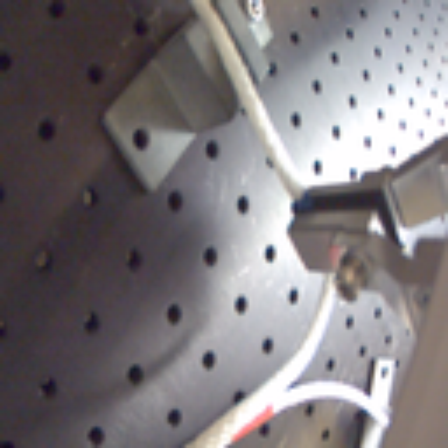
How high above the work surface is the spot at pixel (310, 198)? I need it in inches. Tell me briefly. Relative to the work surface, the height of the spot at pixel (310, 198) is 1.8 inches.
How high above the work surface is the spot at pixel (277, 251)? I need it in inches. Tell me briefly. The spot at pixel (277, 251) is 0.0 inches above the work surface.
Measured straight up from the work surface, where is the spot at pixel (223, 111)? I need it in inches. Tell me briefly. Relative to the work surface, the height of the spot at pixel (223, 111) is 1.1 inches.
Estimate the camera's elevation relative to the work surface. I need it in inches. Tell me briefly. The camera is 5.3 inches above the work surface.
